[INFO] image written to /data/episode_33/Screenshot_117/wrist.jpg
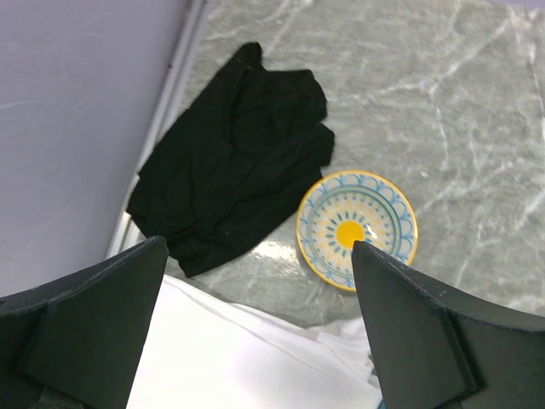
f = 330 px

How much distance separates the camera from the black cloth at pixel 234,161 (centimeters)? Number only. 39.0
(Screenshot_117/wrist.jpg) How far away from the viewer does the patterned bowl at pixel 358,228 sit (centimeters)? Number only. 38.2
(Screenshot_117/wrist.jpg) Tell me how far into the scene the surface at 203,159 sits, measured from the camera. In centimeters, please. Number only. 39.2
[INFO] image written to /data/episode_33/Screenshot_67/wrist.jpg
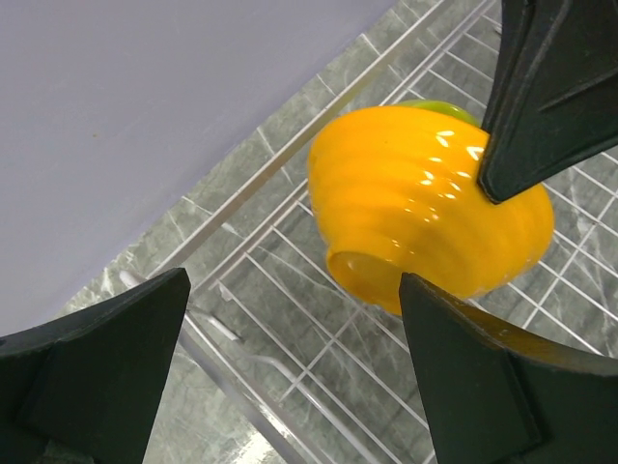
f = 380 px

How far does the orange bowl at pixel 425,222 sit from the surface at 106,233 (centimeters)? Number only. 24.6
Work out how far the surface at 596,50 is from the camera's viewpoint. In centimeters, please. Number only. 13.3
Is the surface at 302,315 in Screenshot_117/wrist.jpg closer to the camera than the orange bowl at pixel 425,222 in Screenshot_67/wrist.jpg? no
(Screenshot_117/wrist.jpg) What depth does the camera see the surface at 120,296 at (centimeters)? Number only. 10.5
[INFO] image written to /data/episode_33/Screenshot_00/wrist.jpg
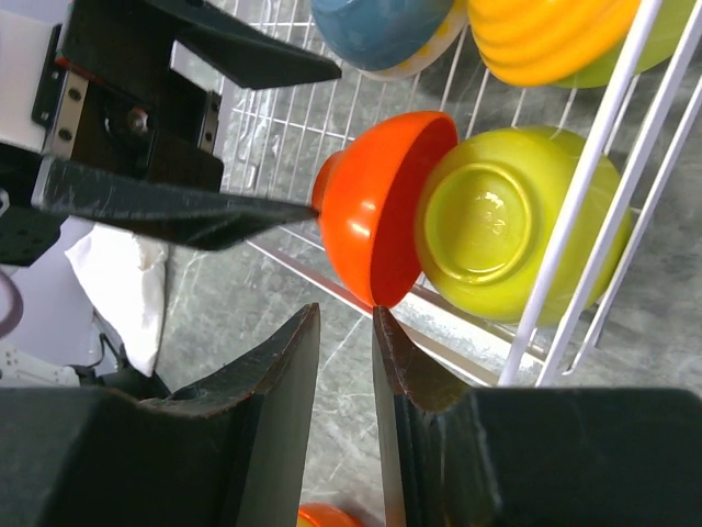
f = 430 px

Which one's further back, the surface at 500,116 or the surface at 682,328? surface at 500,116
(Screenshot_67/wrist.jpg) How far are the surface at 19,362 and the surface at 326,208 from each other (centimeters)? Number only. 13.1
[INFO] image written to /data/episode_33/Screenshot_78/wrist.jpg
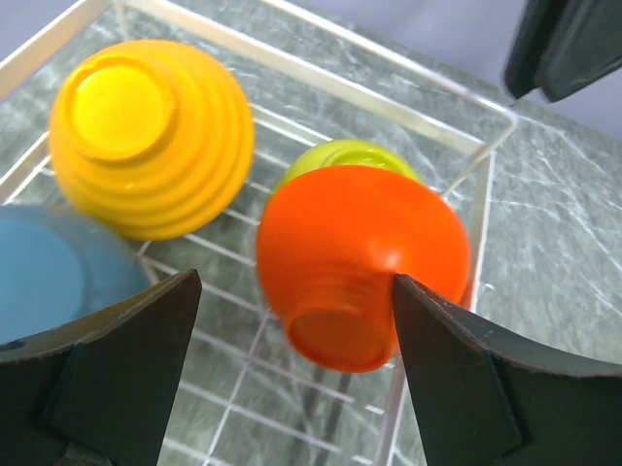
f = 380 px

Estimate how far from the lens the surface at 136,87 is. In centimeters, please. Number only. 19.2
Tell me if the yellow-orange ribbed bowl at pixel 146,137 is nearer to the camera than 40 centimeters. yes
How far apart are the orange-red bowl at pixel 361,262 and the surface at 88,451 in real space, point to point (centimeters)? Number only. 10.9
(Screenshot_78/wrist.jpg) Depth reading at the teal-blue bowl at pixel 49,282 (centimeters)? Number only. 15.3
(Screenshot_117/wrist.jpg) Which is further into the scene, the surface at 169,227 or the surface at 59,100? surface at 169,227
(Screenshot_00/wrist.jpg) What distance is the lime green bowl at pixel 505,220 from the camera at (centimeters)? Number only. 20.2
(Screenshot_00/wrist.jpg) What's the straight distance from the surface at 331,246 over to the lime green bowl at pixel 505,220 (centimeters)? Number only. 8.7
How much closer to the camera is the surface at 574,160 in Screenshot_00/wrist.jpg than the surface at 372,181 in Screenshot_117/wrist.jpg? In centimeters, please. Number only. 15.3
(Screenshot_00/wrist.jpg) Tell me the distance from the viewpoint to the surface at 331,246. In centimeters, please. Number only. 22.6
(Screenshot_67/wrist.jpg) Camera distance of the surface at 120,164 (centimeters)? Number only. 25.9
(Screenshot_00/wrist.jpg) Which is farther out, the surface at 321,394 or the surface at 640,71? surface at 321,394
